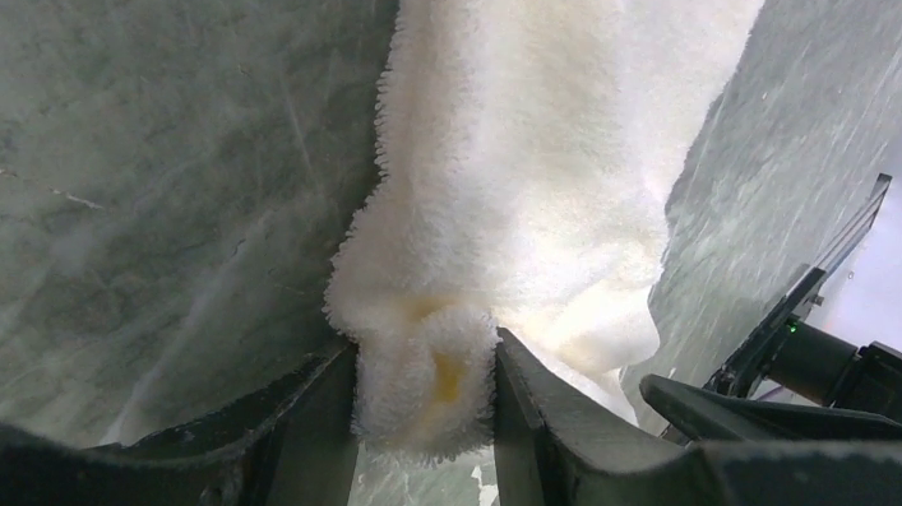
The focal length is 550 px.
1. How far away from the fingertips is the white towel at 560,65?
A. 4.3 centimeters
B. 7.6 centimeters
B. 7.6 centimeters
